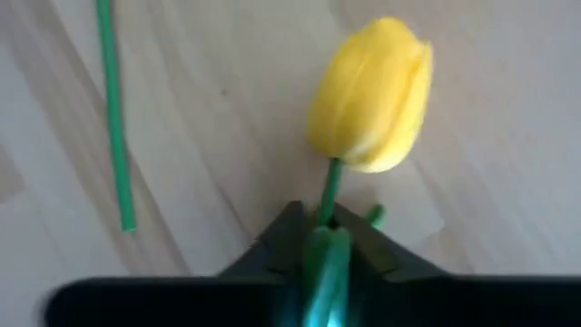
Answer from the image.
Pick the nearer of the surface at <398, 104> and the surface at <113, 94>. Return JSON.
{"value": "surface at <398, 104>"}
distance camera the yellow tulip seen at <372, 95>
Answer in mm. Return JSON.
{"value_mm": 81}
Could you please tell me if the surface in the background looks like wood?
Yes, it does.
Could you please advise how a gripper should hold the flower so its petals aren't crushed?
Gently, by the stem.
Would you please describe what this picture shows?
A blurry view from above shows a yellow tulip with a green stem near a dark gripper with green tips, with another green stem lying to the left on a light wood-look surface.
